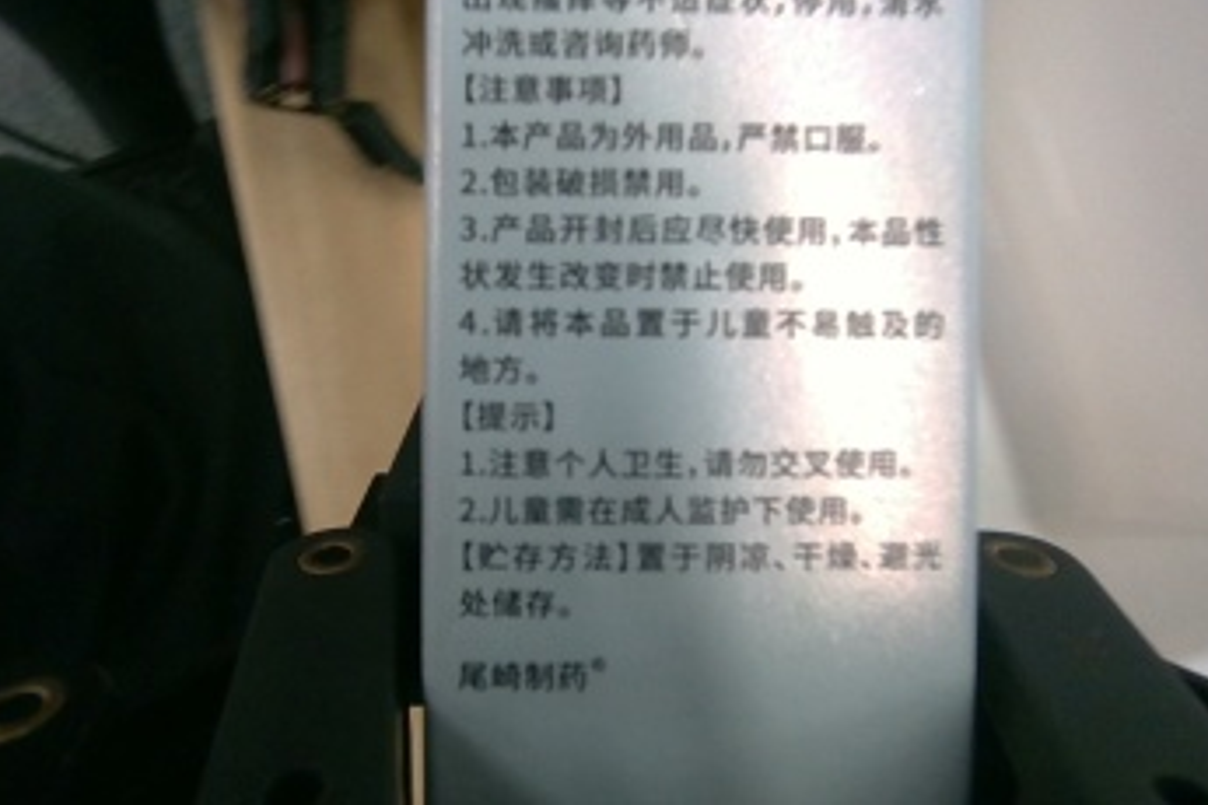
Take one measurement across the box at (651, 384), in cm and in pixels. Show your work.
Physical size ~ 4.6 cm
Edges: (429, 383), (972, 386)
Size in the image = sqrt((972 - 429)**2 + (386 - 383)**2) = 543 px
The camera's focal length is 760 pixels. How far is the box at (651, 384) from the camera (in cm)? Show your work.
Distance = focal length * physical size / size in the image = 760 * 4.6 / 543 = 6.4 cm
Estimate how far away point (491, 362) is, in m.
0.065
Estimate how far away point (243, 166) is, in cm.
30.8
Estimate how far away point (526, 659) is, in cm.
6.5
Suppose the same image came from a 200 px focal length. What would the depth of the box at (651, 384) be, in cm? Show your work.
Distance = focal length * physical size / size in the image = 200 * 4.6 / 543 = 1.7 cm
